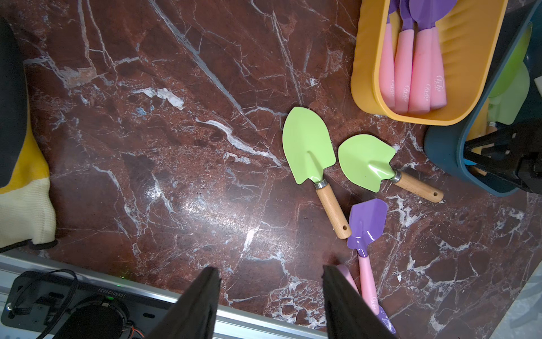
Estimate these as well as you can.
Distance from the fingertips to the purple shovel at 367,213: 263 millimetres.
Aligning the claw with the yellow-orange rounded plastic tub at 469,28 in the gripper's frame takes 265 millimetres right and 129 millimetres up.
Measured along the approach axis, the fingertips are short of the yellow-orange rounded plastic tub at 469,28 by 240 millimetres.
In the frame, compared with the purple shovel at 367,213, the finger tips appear lower.
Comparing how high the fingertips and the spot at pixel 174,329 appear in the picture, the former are higher.
